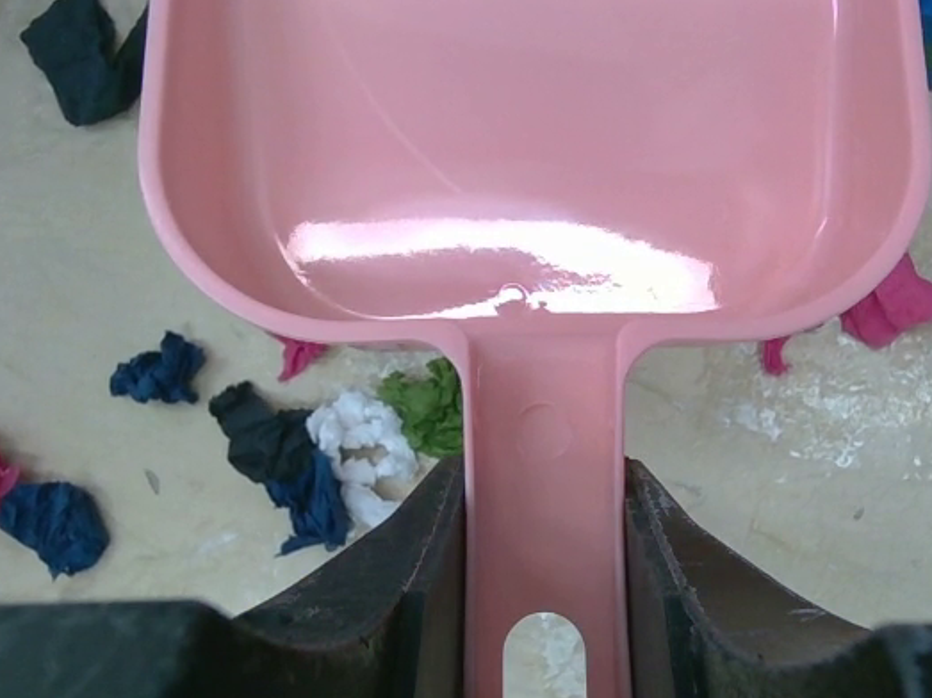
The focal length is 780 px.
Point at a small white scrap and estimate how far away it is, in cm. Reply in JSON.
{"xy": [353, 424], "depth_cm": 37.8}
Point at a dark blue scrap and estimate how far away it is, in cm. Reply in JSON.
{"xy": [49, 511], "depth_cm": 39.9}
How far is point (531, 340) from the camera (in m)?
0.12
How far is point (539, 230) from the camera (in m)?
0.15
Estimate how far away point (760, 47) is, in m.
0.15
